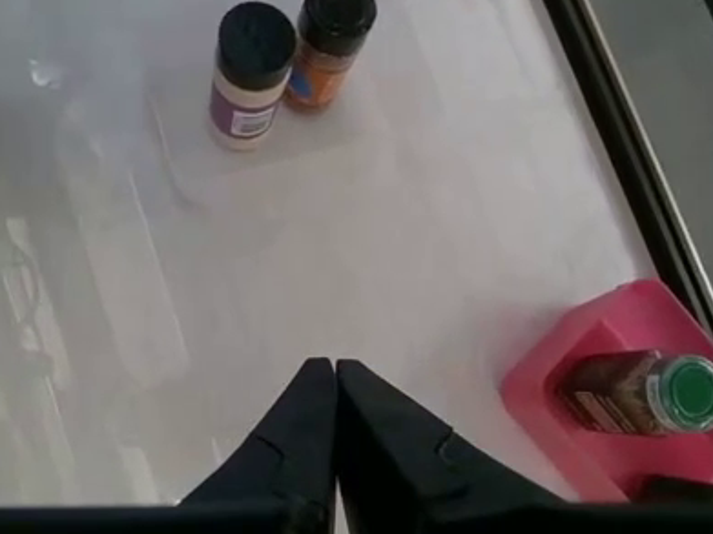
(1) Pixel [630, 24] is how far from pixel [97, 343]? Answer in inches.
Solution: 69.9 inches
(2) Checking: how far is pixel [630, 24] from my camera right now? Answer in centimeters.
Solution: 172.7 centimeters
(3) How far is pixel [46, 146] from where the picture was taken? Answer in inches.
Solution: 15.5 inches
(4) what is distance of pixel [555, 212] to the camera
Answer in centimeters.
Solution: 50.0 centimeters
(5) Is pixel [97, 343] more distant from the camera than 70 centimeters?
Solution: nope
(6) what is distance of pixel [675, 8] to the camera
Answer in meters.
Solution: 1.783 meters
